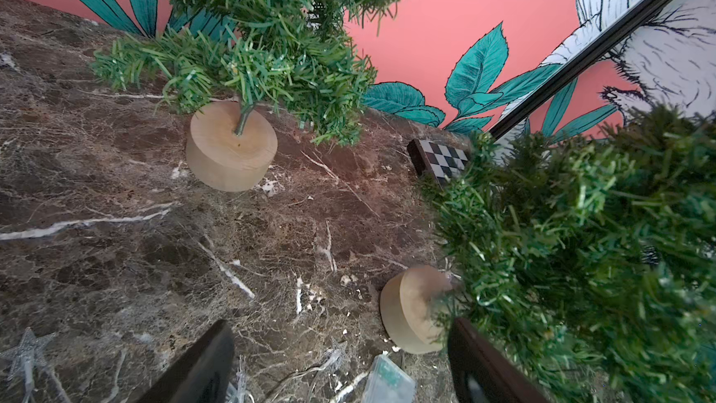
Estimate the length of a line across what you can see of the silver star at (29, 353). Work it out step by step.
Actual span ~ 2.5 cm
Endpoints: (19, 342), (43, 368)
Span in the image = sqrt((43 - 19)**2 + (368 - 342)**2) = 35 px
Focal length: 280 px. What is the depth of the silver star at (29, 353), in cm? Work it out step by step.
Distance from the camera = focal length * actual span / span in the image = 280 * 2.5 / 35 = 20.0 cm
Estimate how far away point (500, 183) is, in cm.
20.3
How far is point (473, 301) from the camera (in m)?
0.197
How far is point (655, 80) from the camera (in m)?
0.613
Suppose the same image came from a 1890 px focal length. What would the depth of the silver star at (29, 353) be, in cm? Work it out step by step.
Distance from the camera = focal length * actual span / span in the image = 1890 * 2.5 / 35 = 135.0 cm
